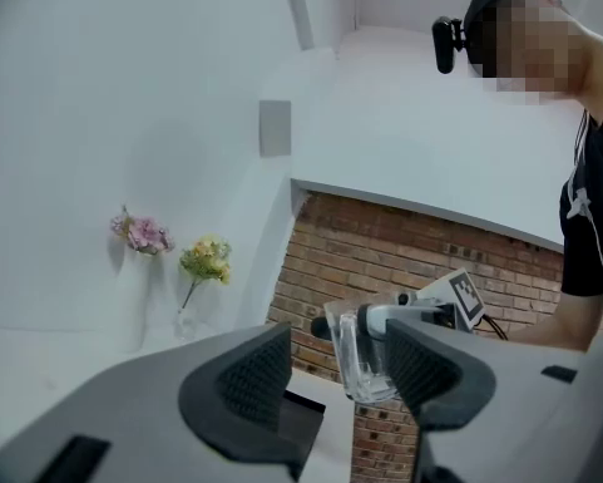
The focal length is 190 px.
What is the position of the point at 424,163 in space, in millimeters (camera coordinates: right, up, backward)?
(489, 321, -629)

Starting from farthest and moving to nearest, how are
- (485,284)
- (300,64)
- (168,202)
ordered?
(300,64) > (485,284) > (168,202)

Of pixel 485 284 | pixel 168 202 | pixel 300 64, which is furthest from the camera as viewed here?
pixel 300 64

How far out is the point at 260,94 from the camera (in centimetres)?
65.0

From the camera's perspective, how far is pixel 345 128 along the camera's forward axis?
0.769 m

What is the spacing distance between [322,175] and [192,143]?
47.8 centimetres

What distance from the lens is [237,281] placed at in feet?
2.220

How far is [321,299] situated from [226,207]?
51.8 cm

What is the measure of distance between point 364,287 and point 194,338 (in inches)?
25.52

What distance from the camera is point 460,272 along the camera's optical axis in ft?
0.582

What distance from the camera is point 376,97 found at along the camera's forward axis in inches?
30.29

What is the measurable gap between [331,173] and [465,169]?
57.4 cm

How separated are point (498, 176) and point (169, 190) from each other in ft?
3.940

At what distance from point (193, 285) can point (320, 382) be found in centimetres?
47.3

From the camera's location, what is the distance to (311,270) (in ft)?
2.669

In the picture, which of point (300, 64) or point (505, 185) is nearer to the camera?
point (505, 185)

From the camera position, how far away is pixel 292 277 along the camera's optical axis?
829 mm

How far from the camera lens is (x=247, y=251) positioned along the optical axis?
69.1 cm

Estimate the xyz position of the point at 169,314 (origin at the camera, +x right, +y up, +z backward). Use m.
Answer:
(-0.423, -0.227, -0.545)

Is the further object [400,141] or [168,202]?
[400,141]

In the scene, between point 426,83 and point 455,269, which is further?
point 426,83

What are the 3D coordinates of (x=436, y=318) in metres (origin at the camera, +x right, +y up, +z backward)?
(0.125, -0.075, -0.144)

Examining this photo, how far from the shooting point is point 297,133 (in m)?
0.728
